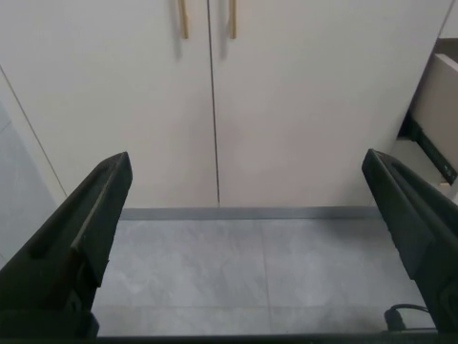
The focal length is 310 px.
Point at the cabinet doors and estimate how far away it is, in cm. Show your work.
Pixel: (284, 96)
Edges: (215, 103), (408, 103)
Span in the image = 408 − 215 = 193 px
Actual span ≈ 41.0 cm
Depth = focal length × actual span ÷ span in the image = 310 × 41.0 ÷ 193 = 65.9 cm
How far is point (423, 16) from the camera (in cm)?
54.5
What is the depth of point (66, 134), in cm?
69.5
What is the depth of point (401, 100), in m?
0.658
